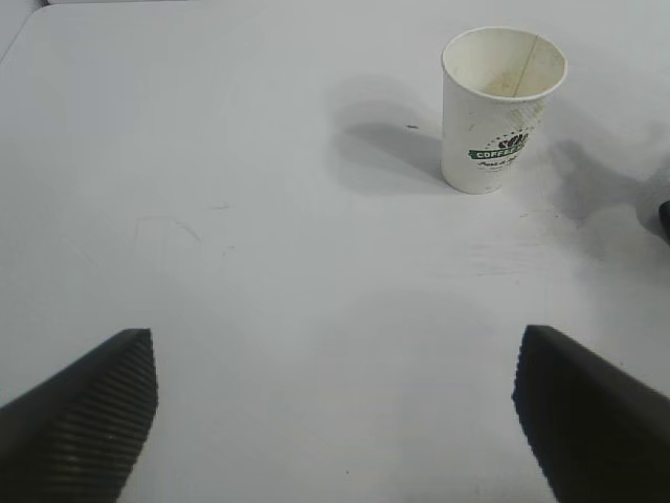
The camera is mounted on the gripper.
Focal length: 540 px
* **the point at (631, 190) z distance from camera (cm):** 46.5
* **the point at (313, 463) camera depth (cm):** 34.0
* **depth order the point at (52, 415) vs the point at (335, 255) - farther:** point at (335, 255)
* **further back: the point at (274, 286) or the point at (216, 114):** point at (216, 114)
